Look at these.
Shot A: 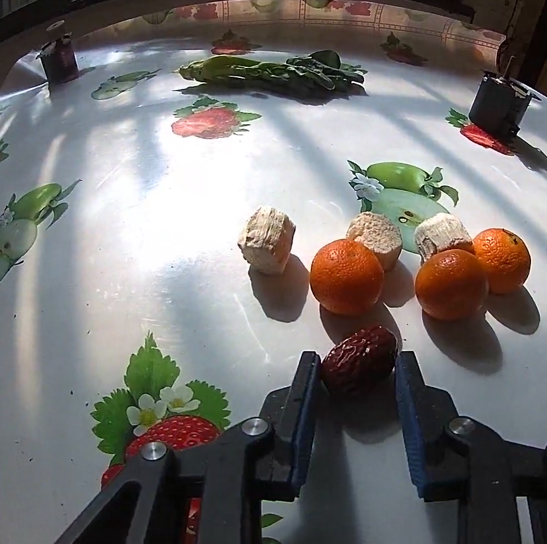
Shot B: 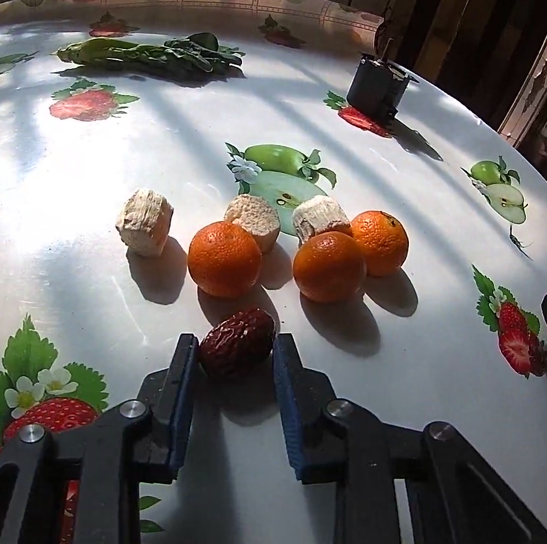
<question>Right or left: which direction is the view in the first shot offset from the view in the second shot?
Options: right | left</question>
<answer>left</answer>
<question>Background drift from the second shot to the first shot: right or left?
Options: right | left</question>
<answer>right</answer>
